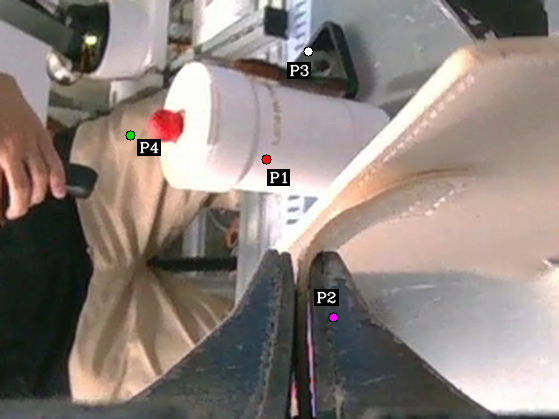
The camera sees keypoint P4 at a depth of 39.5in.
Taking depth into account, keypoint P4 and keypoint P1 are 20.1in apart.
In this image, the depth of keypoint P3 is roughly 26.8in.
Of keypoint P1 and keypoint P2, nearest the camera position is keypoint P2.
